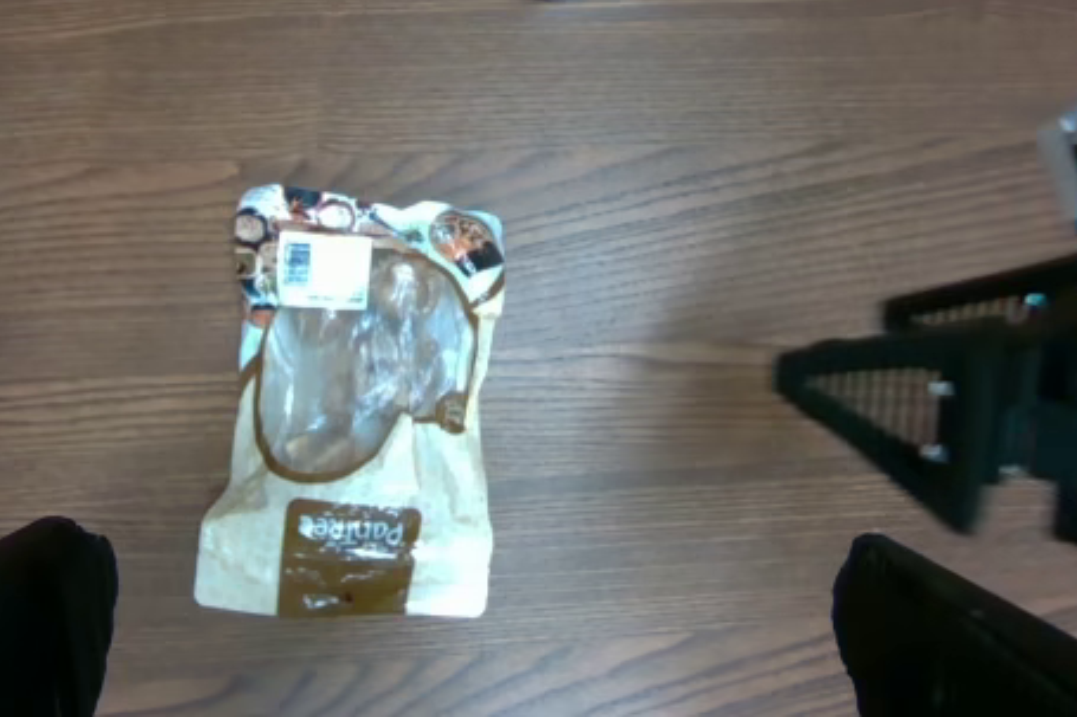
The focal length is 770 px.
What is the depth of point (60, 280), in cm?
42.9
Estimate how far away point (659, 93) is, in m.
0.474
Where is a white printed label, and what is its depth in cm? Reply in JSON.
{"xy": [323, 259], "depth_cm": 41.0}
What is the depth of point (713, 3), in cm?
48.5
